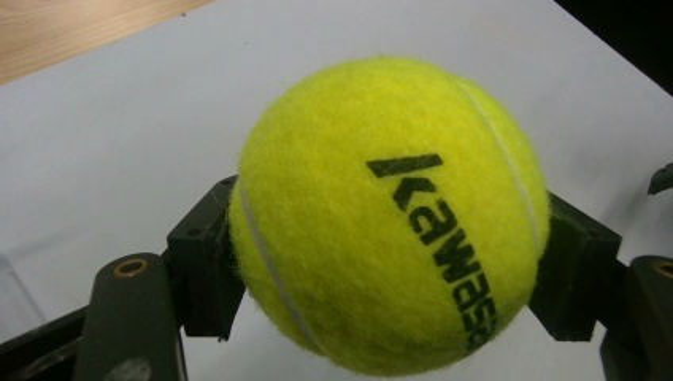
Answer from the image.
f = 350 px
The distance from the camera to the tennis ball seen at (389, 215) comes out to 41 mm.
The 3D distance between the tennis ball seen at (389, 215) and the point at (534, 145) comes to 337 mm.
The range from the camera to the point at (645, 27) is 463 mm.
